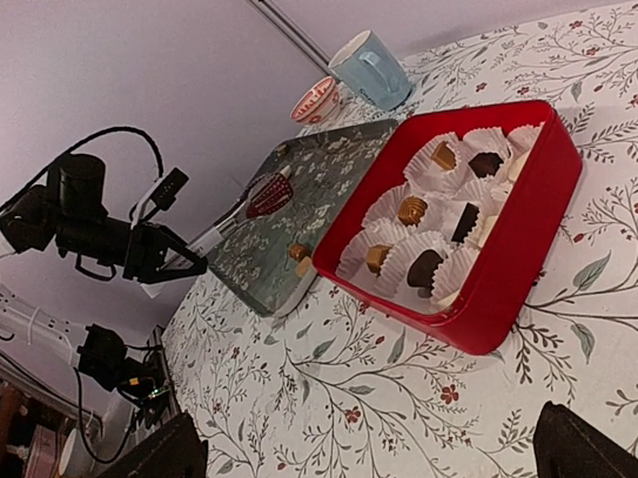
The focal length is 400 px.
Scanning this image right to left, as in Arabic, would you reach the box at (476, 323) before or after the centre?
before
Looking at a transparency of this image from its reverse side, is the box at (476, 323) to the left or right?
left
